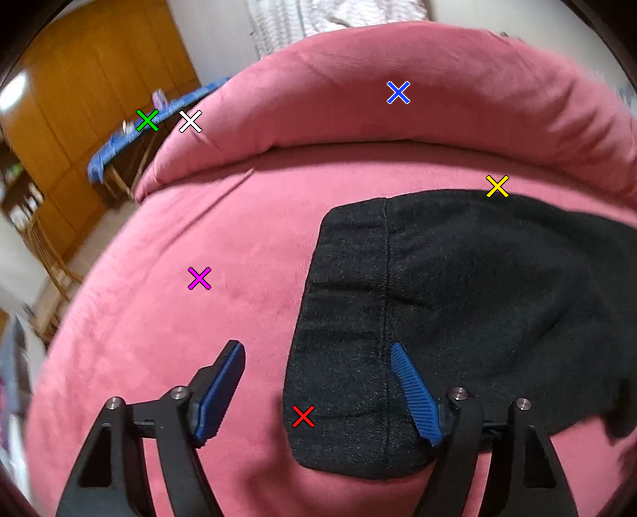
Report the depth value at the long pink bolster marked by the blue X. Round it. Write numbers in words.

Twenty-two centimetres

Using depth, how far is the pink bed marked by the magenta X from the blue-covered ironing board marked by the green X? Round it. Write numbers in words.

Two hundred sixty-four centimetres

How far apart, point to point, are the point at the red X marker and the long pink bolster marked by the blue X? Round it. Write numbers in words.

Thirty-three centimetres

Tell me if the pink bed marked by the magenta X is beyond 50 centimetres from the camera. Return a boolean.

False

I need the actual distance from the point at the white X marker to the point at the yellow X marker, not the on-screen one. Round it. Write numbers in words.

Forty-nine centimetres

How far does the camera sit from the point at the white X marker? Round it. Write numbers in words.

Thirty-three centimetres

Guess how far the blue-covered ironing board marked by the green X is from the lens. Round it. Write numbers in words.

One hundred sixty-five centimetres

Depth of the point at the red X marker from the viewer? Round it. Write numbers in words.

Eleven centimetres

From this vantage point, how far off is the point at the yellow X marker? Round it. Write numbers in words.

Twenty-three centimetres

